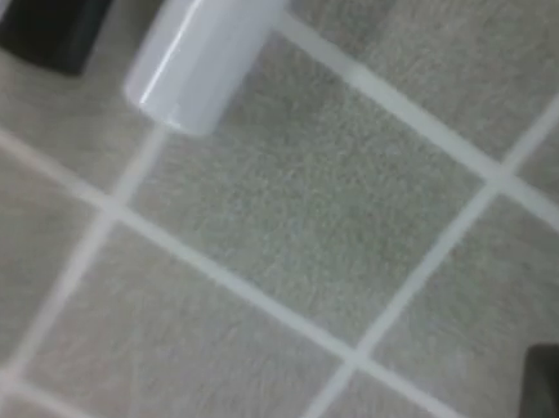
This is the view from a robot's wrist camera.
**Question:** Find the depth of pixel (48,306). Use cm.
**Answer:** 13.3

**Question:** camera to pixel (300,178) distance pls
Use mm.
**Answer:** 125

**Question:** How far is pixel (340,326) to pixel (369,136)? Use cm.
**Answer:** 3.4

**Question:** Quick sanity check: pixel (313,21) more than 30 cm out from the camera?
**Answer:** no

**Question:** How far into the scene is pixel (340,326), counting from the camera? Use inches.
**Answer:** 5.3

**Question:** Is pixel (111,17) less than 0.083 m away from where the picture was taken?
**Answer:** no

